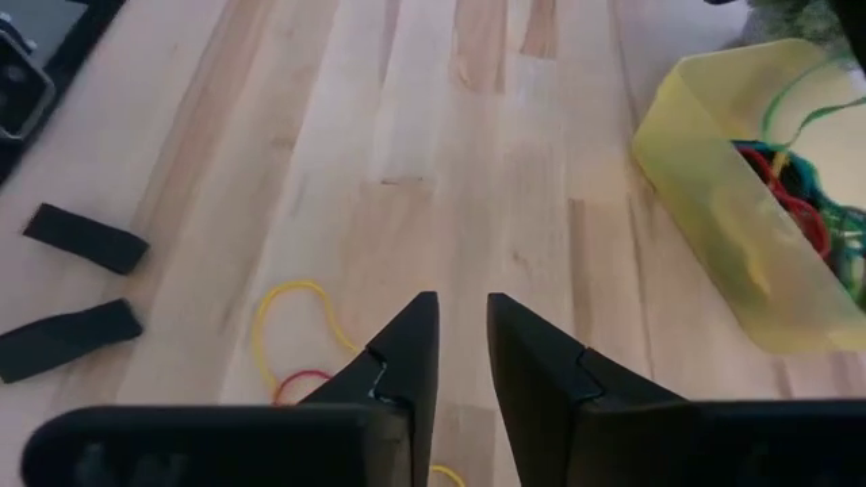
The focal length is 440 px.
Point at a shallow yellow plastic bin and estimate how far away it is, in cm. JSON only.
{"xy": [799, 313], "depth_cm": 22.7}
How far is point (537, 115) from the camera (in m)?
0.317
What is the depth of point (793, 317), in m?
0.230
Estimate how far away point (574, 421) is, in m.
0.063
